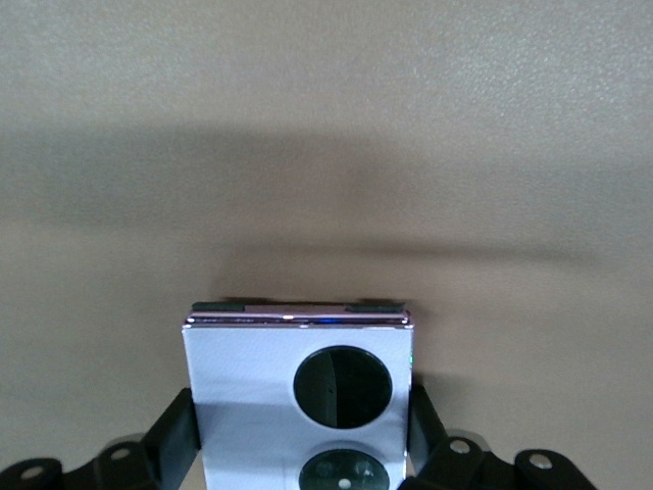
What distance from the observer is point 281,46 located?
0.112m

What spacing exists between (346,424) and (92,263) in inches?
4.14

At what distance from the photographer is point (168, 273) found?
0.137 meters

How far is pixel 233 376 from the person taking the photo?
0.134 meters

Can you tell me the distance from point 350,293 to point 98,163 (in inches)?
3.65

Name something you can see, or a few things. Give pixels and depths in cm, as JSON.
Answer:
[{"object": "lilac-white phone", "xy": [296, 378], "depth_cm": 13.3}]

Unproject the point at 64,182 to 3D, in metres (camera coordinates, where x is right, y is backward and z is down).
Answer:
(-0.087, -0.129, -0.022)

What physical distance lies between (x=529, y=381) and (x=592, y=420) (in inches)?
1.18

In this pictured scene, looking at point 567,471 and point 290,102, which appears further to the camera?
point 290,102

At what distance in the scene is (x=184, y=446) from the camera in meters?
0.133

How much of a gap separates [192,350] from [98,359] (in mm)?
48

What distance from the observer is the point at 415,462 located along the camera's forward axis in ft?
0.428

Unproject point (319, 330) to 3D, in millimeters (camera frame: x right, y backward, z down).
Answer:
(-3, -128, 26)

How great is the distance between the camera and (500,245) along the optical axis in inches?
4.97

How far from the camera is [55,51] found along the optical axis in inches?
4.60

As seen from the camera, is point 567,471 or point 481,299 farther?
point 481,299

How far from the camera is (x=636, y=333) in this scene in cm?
13.3

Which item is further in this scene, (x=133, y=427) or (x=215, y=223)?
(x=133, y=427)
